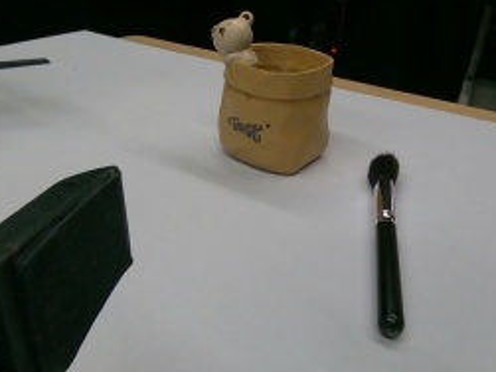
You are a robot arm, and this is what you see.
Question: I'm trying to tell which is farther from the camera, the tan pouch-shaped holder or the slender handle.
Answer: The tan pouch-shaped holder.

Question: Tell me the width of the tan pouch-shaped holder in the real world. Use meters.
Answer: Around 0.077 m.

Question: depth from camera for the makeup brush
Use meters.
Answer: Around 0.292 m.

